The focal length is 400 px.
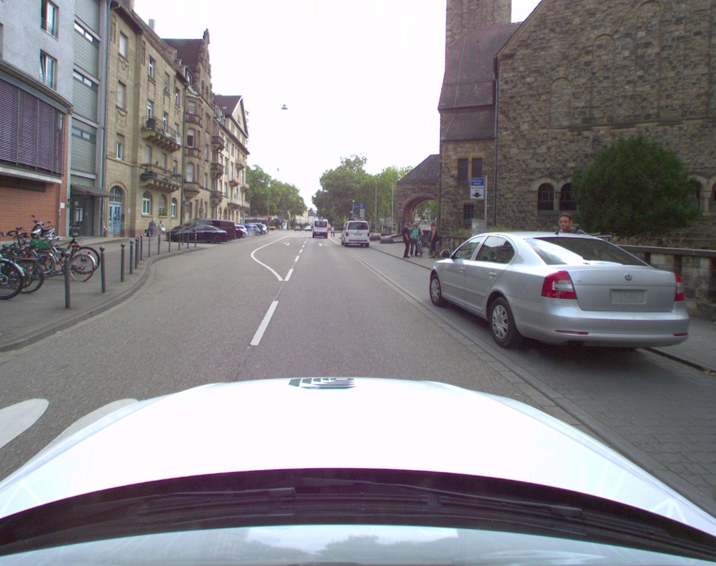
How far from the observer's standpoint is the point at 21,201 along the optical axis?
54.8 feet

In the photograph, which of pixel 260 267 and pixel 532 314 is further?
pixel 260 267

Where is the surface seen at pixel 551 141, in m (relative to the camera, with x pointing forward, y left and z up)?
(20.72, -9.76, 7.23)

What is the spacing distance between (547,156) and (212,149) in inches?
1638

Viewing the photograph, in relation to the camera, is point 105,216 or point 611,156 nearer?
point 611,156

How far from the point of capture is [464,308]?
6933mm

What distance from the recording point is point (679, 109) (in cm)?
1910

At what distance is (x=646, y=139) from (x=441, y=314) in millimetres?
17624

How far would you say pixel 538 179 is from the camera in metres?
21.1

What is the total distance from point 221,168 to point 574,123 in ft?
140

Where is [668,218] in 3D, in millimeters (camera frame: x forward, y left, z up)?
(17587, -12587, 2746)

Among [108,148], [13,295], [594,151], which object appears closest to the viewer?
[13,295]

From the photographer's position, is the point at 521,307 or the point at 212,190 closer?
the point at 521,307

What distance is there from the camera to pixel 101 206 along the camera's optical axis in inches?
924

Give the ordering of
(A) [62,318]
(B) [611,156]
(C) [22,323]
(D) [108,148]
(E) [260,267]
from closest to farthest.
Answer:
(C) [22,323] < (A) [62,318] < (E) [260,267] < (B) [611,156] < (D) [108,148]

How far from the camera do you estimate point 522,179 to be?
2137 cm

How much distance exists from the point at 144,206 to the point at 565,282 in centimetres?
3247

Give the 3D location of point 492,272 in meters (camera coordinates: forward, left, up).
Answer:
(5.58, -1.75, 0.18)

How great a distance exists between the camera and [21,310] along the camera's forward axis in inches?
232

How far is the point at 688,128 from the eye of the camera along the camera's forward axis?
62.6 feet

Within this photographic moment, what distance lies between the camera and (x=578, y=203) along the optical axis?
19611mm

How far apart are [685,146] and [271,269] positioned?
19640 mm

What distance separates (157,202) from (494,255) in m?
32.6
